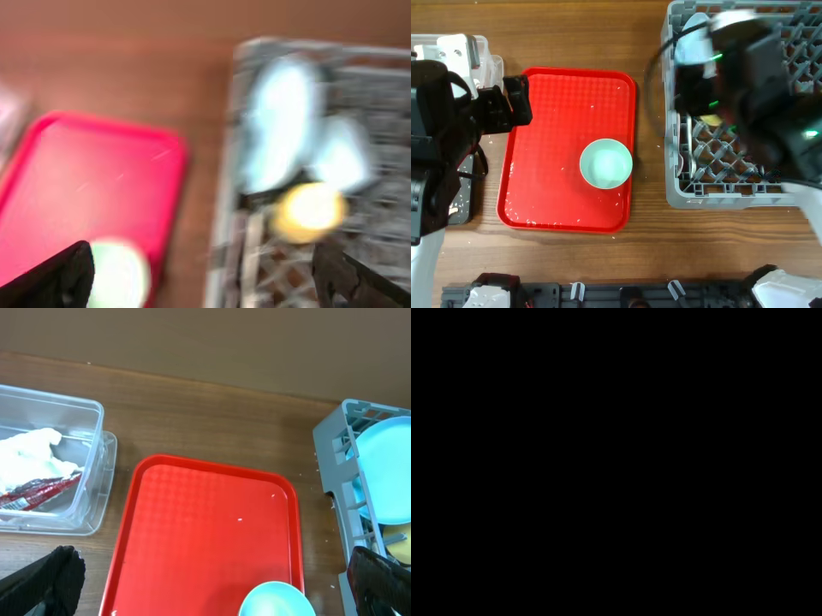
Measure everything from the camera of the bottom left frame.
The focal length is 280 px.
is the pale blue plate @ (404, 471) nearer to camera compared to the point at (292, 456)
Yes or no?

yes

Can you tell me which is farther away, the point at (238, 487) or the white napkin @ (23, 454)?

the point at (238, 487)

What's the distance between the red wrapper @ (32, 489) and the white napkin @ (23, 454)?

2.5 in

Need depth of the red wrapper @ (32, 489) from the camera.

15.4 in

